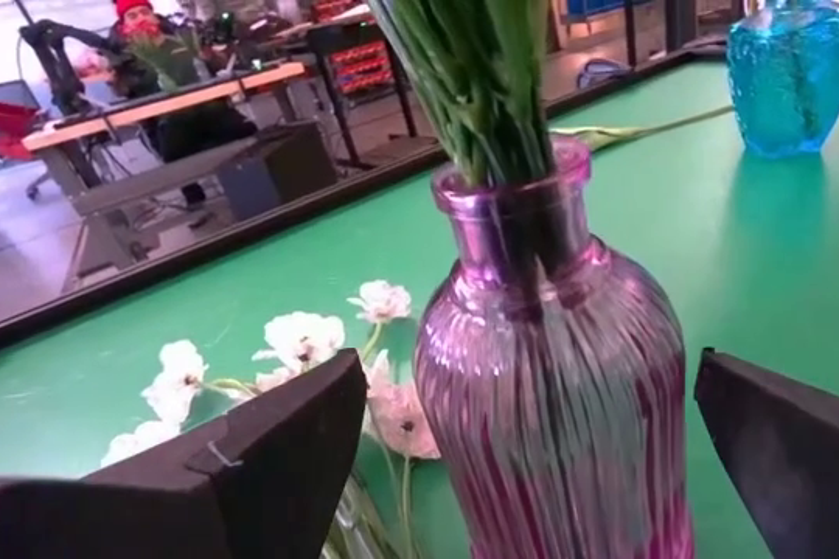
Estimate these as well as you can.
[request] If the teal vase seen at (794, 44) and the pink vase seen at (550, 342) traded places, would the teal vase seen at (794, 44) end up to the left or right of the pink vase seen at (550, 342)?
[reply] Left.
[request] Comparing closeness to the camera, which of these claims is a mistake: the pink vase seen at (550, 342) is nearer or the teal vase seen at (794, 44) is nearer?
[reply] The teal vase is nearer.
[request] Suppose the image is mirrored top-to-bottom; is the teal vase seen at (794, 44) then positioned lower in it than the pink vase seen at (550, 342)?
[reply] Yes.
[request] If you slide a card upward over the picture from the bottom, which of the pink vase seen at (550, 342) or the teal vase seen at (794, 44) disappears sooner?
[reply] The pink vase.
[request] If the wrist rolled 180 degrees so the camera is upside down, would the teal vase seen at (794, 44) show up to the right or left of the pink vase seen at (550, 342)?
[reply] Left.
